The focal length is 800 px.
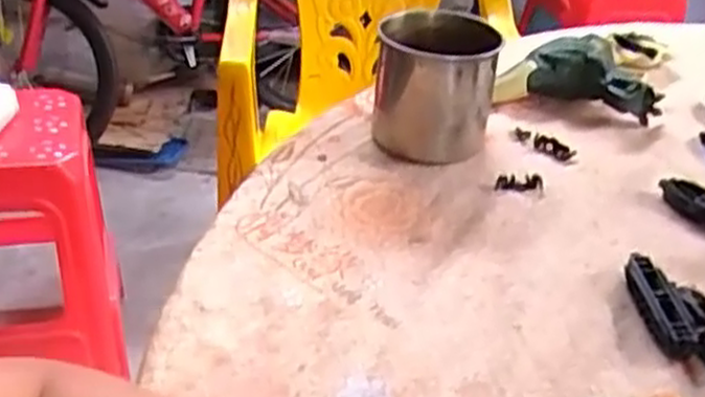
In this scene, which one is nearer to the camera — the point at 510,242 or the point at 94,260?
the point at 510,242

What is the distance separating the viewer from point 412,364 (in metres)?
0.425

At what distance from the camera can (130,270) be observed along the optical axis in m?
1.694

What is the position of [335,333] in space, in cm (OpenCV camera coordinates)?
(-1.0, 7.5, 44.5)

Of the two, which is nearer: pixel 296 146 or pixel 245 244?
pixel 245 244

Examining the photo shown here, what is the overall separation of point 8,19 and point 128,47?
35.8cm

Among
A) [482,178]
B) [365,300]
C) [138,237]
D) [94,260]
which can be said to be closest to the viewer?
[365,300]

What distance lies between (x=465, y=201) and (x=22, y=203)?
774 mm

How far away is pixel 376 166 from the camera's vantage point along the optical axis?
1.986 ft

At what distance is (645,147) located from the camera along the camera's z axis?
653 mm

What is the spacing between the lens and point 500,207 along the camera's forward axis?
1.853 ft

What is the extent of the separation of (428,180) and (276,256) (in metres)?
0.149

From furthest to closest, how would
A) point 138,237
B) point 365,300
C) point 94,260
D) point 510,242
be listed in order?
1. point 138,237
2. point 94,260
3. point 510,242
4. point 365,300

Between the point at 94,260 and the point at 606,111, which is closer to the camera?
the point at 606,111

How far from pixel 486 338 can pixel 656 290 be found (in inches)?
4.21

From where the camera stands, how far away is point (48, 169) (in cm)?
113.0

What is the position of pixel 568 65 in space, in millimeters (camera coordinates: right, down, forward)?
(189, -116, 705)

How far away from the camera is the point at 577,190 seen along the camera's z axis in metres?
0.593

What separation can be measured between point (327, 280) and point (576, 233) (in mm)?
181

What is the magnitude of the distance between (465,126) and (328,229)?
15.3 cm

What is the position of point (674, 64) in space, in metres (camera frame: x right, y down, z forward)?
(0.326, -0.136, 0.820)

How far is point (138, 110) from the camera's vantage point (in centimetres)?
202.1

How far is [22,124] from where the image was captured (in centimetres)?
118.2
